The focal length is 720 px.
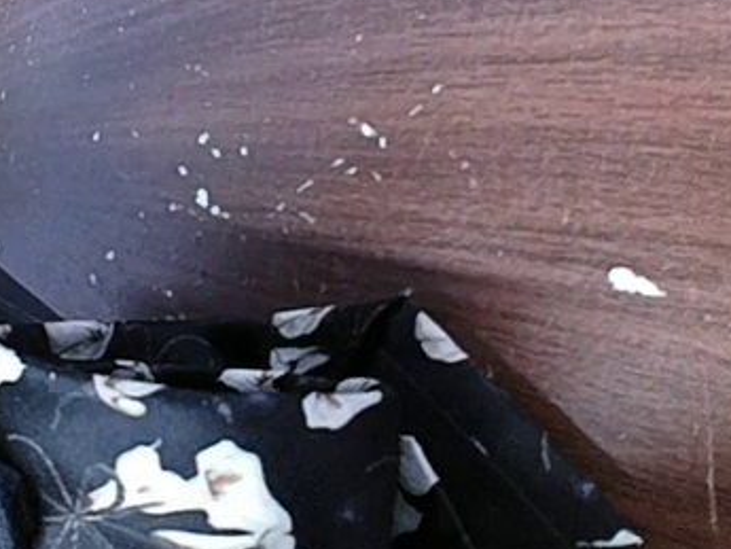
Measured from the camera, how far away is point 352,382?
0.094 metres

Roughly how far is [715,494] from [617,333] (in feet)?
0.093

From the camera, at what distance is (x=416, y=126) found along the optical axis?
0.437ft

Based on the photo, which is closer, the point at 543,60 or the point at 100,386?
the point at 100,386

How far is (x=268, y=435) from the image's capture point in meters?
0.084

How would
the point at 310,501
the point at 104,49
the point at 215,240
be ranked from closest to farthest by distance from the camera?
the point at 310,501 < the point at 215,240 < the point at 104,49

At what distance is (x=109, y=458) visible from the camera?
3.54 inches

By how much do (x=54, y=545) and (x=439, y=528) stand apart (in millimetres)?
59

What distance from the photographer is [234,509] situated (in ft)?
0.276

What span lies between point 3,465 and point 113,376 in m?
0.028

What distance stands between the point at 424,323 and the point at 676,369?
1.65 inches

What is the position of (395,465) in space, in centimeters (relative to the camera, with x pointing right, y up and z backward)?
(0.4, -2.5, -9.3)

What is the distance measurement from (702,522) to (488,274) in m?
0.053

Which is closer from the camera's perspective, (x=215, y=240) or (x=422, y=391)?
(x=422, y=391)

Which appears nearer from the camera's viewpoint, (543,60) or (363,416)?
(363,416)

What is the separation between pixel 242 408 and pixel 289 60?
0.097 meters

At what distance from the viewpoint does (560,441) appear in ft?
0.351

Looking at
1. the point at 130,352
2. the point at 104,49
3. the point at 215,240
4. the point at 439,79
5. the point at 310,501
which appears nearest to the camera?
the point at 310,501

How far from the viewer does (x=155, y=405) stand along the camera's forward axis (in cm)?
8.7

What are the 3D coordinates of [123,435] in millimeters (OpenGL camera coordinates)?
(-31, -21, -89)

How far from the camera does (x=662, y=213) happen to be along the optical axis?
102 millimetres

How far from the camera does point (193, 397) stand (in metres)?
0.087

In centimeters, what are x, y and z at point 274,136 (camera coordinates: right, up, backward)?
(-2.0, 3.0, -15.7)
